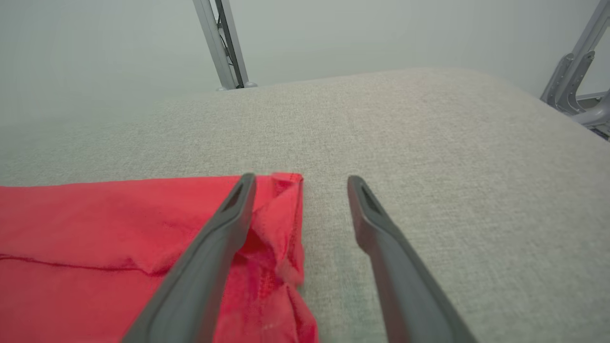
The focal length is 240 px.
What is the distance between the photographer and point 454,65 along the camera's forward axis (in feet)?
2.126

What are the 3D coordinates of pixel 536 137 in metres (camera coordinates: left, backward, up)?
(-0.204, -0.198, 0.044)

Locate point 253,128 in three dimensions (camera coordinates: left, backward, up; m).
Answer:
(0.055, -0.238, 0.061)

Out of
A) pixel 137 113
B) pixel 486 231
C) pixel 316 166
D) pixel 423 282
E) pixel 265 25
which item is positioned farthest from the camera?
pixel 265 25

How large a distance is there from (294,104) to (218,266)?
0.777ft

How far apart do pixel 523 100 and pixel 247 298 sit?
34.5cm

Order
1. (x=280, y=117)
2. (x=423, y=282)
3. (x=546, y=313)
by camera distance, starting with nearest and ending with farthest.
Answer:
(x=423, y=282)
(x=546, y=313)
(x=280, y=117)

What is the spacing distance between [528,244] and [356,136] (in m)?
0.143

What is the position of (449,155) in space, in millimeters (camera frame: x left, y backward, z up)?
(-117, -187, 26)

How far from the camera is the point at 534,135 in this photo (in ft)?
0.660

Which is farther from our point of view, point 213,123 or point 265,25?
point 265,25

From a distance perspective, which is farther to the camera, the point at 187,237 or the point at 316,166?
the point at 316,166

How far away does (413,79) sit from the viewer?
30.3 cm

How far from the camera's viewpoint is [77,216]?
0.166 meters

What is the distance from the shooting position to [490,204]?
0.497 ft

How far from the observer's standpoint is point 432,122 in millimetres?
222

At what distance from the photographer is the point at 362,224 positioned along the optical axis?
86mm

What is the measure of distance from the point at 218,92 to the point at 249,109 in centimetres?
9.3

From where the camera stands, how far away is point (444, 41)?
0.612 metres

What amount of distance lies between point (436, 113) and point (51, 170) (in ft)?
1.290

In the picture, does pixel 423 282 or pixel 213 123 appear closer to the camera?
pixel 423 282

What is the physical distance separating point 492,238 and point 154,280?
0.667 feet

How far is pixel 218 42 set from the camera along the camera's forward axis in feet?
1.954
